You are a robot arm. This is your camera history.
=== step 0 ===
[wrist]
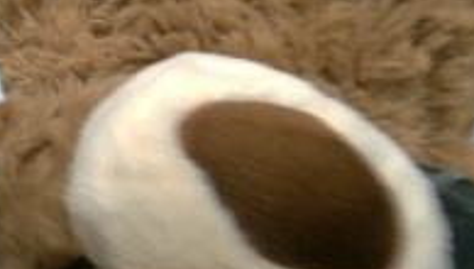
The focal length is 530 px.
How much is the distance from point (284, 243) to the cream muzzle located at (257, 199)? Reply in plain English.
About 0.7 centimeters apart.
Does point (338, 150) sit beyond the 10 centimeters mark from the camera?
nope
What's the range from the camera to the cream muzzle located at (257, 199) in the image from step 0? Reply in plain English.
Looks like 7.6 centimeters.
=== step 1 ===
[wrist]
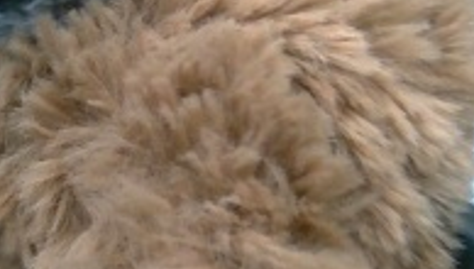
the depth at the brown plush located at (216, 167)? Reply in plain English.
About 7.6 centimeters from the camera.
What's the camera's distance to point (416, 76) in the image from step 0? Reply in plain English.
I'd estimate 11.9 centimeters.
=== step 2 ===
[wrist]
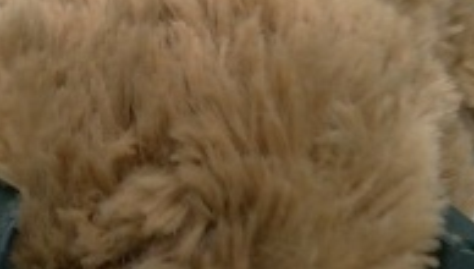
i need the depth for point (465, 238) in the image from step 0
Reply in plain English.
The camera is 8.1 centimeters from point (465, 238) in the image from step 0.
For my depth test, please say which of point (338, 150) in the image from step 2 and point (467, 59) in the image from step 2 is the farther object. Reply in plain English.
Point (467, 59) in the image from step 2 is further.
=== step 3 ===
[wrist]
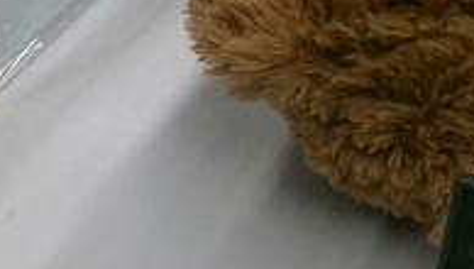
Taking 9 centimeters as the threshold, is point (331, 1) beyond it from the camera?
yep
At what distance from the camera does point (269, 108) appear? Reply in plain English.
Estimated at 26.2 centimeters.
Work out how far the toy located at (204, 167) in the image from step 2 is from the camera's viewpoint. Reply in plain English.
Close to 7.6 centimeters.
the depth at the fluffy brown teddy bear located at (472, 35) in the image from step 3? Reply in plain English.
Around 13.8 centimeters.
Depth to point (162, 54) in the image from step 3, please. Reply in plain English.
It's 28.5 centimeters away.
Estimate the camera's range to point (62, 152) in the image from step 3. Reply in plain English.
Somewhere near 24.2 centimeters.
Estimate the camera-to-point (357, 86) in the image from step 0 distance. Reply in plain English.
12.6 centimeters from the camera.
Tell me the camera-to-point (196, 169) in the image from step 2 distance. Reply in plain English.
7.6 centimeters.
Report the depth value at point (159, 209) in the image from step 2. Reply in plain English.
Roughly 7.4 centimeters.
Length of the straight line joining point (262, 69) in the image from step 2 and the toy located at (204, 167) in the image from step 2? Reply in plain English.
It comes to 1.7 centimeters.
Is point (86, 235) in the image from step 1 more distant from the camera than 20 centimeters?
nope
